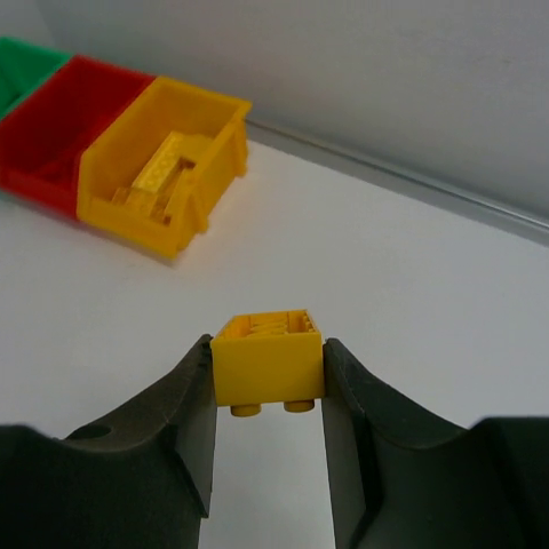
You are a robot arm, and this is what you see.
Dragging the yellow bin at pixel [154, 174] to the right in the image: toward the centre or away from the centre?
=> toward the centre
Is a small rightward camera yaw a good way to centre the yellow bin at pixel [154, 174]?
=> no
